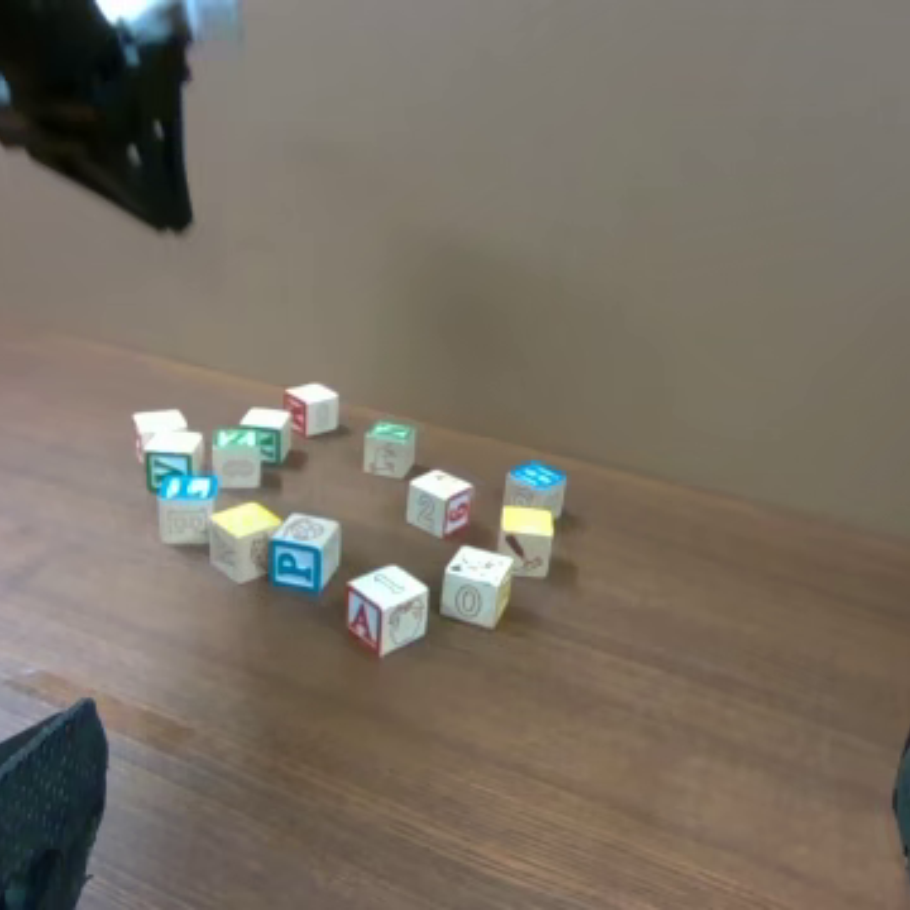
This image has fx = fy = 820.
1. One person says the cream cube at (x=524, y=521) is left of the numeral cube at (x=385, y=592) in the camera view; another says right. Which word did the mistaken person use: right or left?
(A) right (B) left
(B)
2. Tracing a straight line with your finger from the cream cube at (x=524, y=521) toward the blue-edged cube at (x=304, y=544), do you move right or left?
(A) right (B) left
(B)
